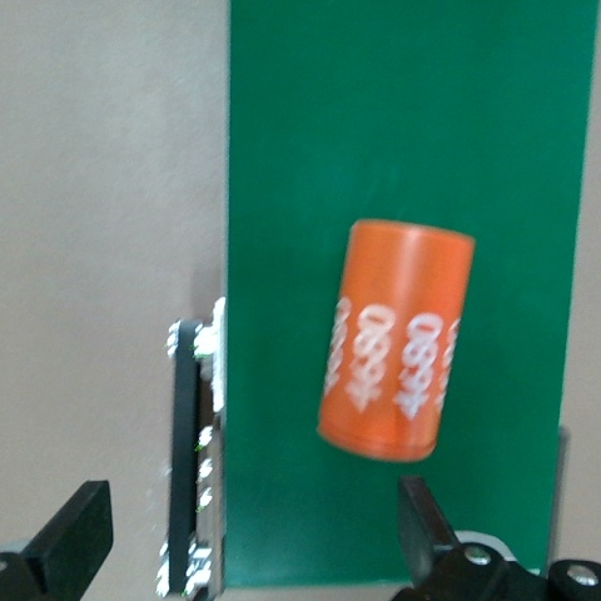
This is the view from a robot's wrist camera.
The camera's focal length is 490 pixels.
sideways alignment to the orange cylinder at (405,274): 5.3 cm to the right
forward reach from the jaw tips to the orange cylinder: 2.0 cm
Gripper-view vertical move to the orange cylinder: up
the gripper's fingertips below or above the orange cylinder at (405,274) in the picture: below
